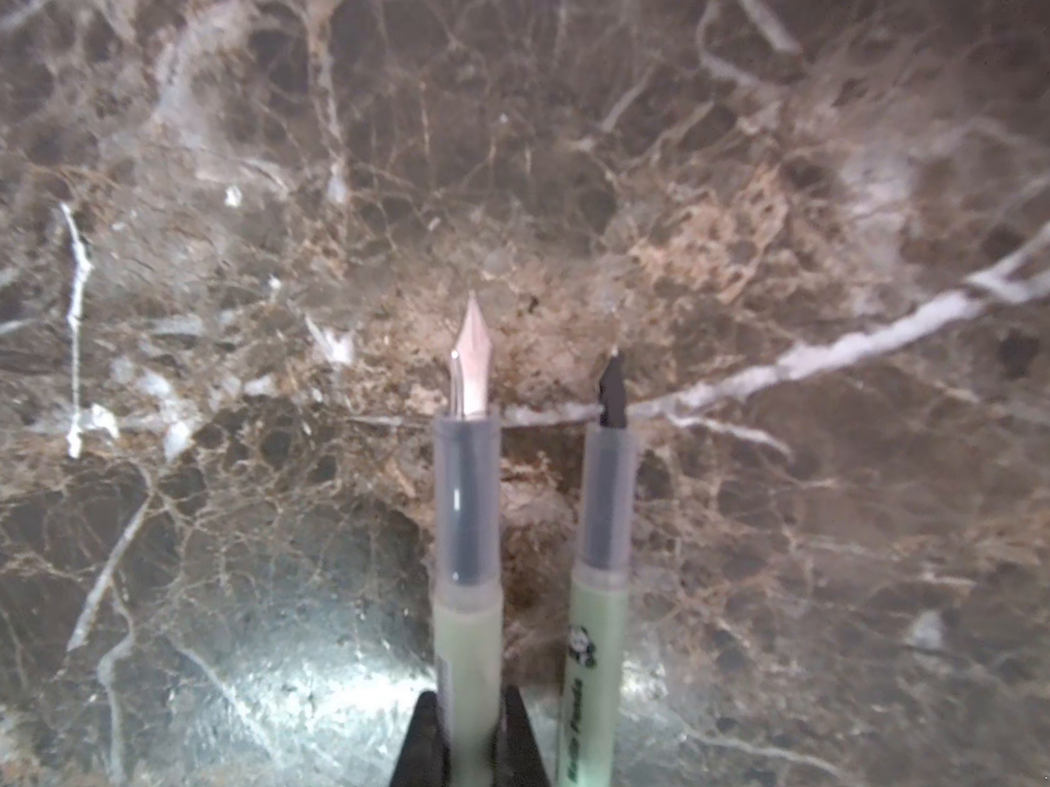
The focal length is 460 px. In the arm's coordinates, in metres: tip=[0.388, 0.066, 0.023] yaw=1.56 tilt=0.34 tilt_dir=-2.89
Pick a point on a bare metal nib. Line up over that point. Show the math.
Bare metal nib: pixel (473, 331)
Where the gripper would land: (485, 681)
Error right in the image ≈ -0.004 m
Error up in the image ≈ 0.066 m
Image right, in the arm's axes = (cos(yaw), sin(yaw)) = (cos(1.56), sin(1.56)) = (0.011, 1.000)
Image up, in the arm's axes = (-sin(yaw), cos(yaw)) = (-1.000, 0.011)
Move = error right × image right + error up × image up = -0.004 × (0.011, 1.000) + 0.066 × (-1.000, 0.011) = (-0.066, -0.003) m
New position = tip + move = (0.388, 0.066) + (-0.066, -0.003) = (0.322, 0.063) m
Length of the move = √((-0.066)² + (-0.003)²) = 0.066 m
Lined up to begin with (within 0.02 m)? 0.066 ≥ 0.02, so no
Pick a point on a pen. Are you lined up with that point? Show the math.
Pen: pixel (597, 609)
Where the gripper would land: (485, 681)
Error right in the image ≈ 0.023 m
Error up in the image ≈ 0.013 m
Image right, in the arm's axes = (cos(yaw), sin(yaw)) = (cos(1.56), sin(1.56)) = (0.011, 1.000)
Image up, in the arm's axes = (-sin(yaw), cos(yaw)) = (-1.000, 0.011)
Move = error right × image right + error up × image up = 0.023 × (0.011, 1.000) + 0.013 × (-1.000, 0.011) = (-0.013, 0.023) m
New position = tip + move = (0.388, 0.066) + (-0.013, 0.023) = (0.375, 0.089) m
Length of the move = √((-0.013)² + 0.023²) = 0.026 m
Lined up (within 0.02 m)? 0.026 ≥ 0.02, so no
